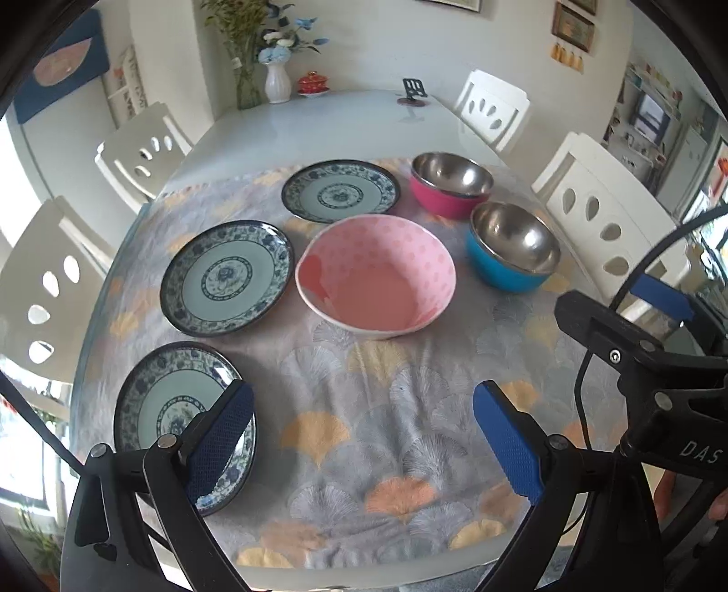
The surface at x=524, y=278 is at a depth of 26.0 cm.
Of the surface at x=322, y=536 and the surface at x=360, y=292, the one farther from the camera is the surface at x=360, y=292.
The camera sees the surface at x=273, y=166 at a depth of 46.1 cm.
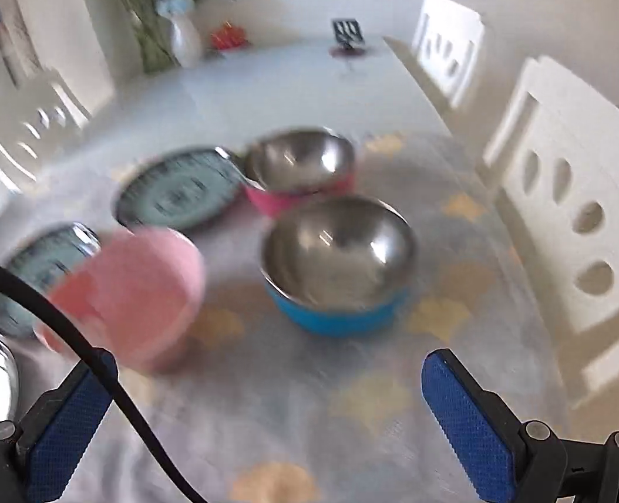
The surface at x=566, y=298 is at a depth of 30.4 cm.
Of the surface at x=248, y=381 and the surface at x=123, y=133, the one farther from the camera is the surface at x=123, y=133.
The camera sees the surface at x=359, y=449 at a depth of 22.6 cm.
